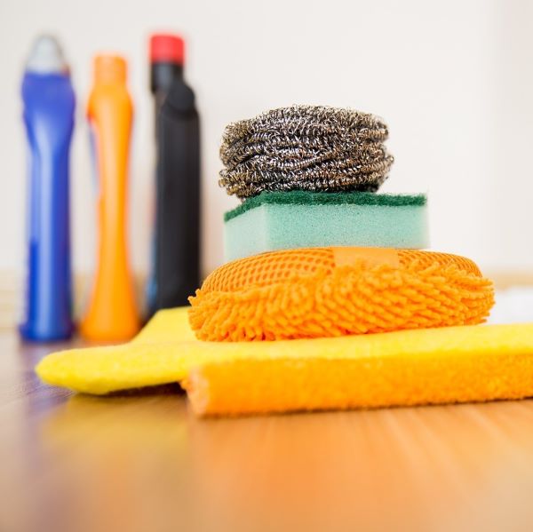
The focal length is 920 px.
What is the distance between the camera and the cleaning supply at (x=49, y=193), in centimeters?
77.7 centimeters
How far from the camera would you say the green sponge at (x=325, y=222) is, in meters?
0.489 meters
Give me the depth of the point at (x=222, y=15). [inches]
34.6 inches
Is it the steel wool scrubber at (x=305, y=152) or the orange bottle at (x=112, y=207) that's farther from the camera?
The orange bottle
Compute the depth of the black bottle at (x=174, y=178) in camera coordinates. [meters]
0.784 meters
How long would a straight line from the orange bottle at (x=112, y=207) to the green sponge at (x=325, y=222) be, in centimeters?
35.1 centimeters
